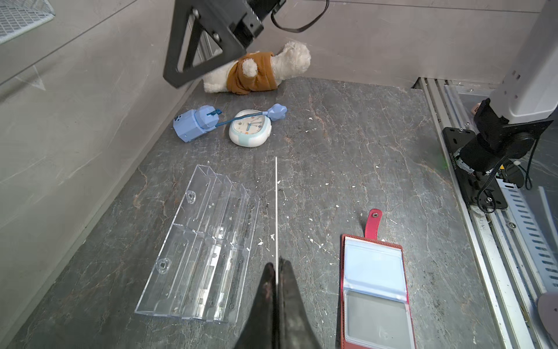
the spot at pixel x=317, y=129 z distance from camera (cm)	51.5
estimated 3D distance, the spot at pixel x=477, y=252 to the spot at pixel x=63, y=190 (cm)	75.7
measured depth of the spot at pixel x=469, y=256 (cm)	33.9
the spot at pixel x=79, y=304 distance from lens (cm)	31.6
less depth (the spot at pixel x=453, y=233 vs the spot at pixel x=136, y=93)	spot at pixel x=453, y=233
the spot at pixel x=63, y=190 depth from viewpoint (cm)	36.1
